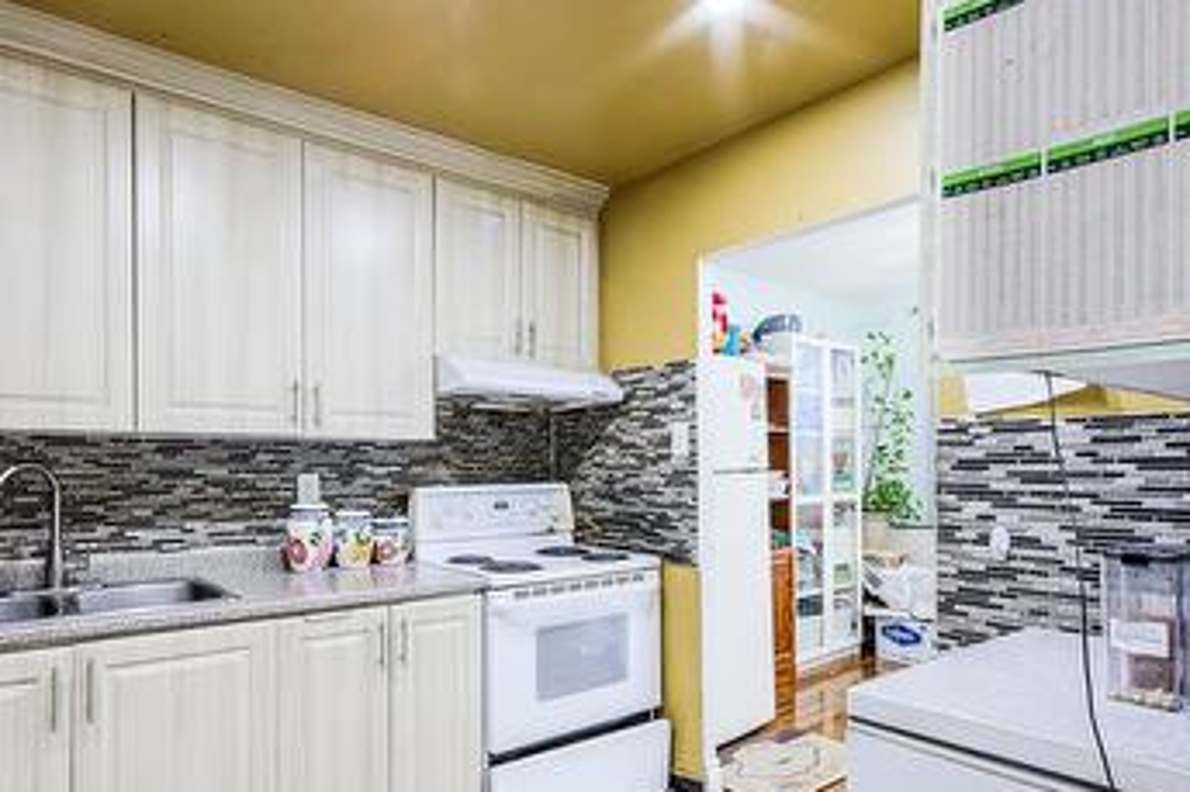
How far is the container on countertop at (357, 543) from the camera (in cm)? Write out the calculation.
Edge pixels: (354, 509), (354, 569)
True size ~ 21.1 cm
Size in pixels = 569 - 509 = 60 px
Focal length ~ 720 px
Depth = focal length * true size / size in pixels = 720 * 21.1 / 60 = 253.2 cm
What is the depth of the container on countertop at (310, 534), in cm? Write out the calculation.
Edge pixels: (305, 504), (305, 573)
True size ~ 23.0 cm
Size in pixels = 573 - 504 = 69 px
Depth = focal length * true size / size in pixels = 720 * 23.0 / 69 = 240.0 cm
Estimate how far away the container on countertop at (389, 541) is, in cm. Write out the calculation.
Edge pixels: (391, 516), (391, 566)
True size ~ 18.3 cm
Size in pixels = 566 - 516 = 50 px
Depth = focal length * true size / size in pixels = 720 * 18.3 / 50 = 263.5 cm
